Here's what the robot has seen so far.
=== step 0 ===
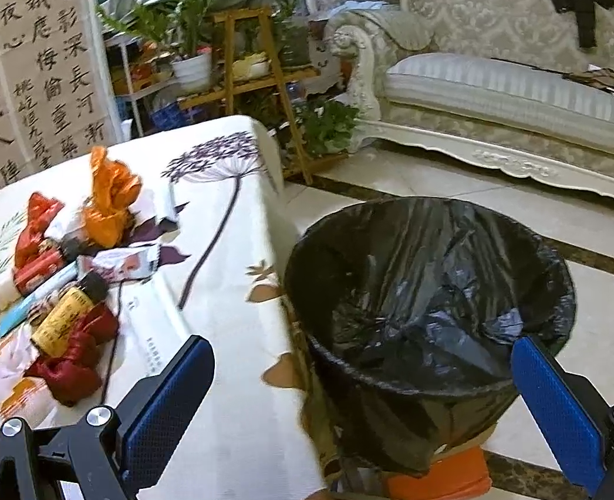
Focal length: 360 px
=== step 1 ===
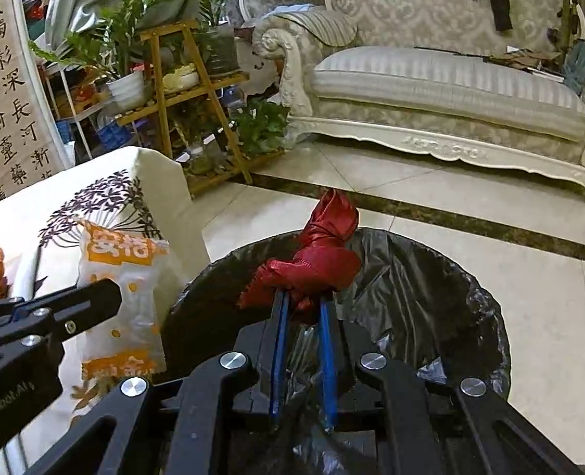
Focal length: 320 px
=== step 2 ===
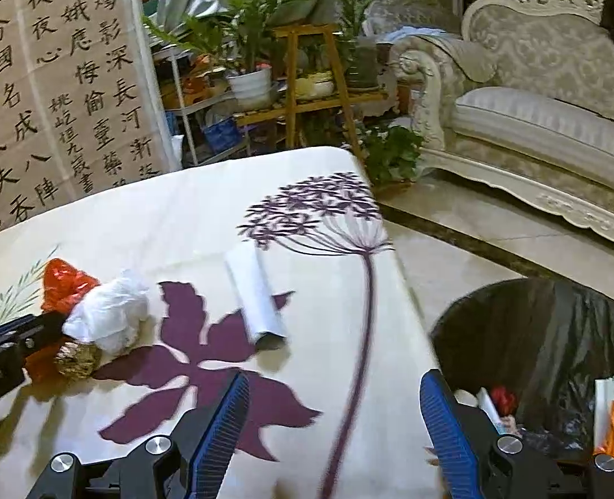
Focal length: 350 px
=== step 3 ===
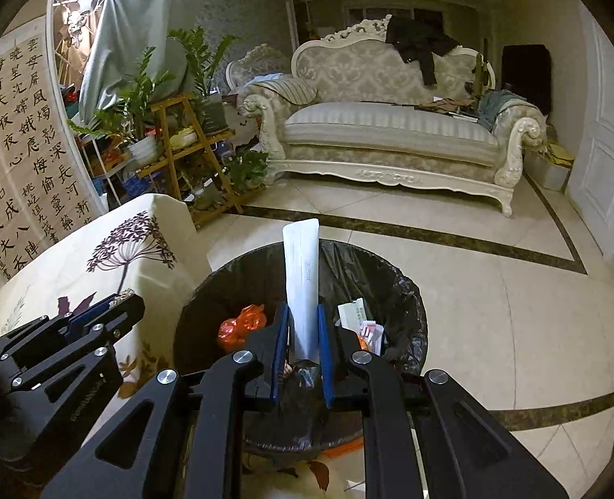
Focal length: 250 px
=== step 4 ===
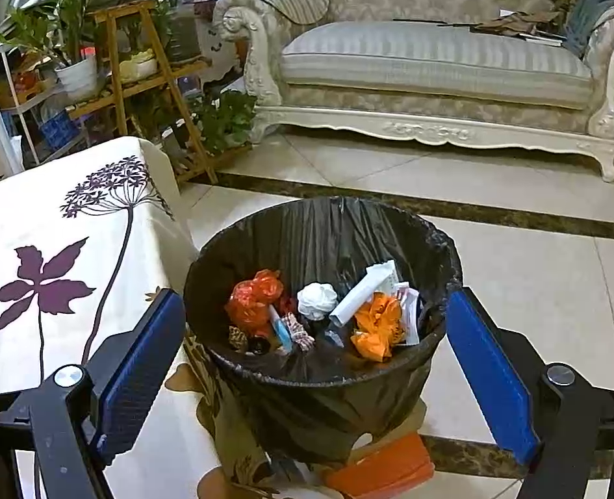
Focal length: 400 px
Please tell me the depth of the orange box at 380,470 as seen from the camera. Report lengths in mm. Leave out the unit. 558
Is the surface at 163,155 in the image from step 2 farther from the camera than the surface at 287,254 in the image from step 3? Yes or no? Yes
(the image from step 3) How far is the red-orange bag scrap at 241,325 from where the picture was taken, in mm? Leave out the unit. 295
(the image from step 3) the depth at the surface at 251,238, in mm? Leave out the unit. 1257
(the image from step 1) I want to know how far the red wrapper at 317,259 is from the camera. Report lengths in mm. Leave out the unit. 118
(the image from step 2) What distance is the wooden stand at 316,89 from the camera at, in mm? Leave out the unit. 1125
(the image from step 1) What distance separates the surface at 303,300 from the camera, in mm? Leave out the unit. 115
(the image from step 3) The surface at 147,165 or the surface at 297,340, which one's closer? surface at 297,340
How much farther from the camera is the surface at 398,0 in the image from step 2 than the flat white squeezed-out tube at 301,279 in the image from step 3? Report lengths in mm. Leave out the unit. 2441
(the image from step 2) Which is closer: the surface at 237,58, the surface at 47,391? surface at 47,391
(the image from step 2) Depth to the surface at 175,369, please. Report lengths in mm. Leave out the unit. 169
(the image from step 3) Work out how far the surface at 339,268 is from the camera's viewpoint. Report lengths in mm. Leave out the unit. 329
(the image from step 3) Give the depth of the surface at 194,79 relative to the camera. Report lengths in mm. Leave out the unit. 952
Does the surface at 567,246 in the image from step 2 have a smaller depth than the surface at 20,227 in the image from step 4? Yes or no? No
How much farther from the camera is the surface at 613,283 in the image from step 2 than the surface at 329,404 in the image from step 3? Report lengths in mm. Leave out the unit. 860
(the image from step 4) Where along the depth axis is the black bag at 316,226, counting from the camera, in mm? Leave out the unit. 489
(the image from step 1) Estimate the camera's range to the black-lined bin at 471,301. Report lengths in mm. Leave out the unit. 233
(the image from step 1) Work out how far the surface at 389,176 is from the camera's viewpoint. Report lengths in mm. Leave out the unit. 1349
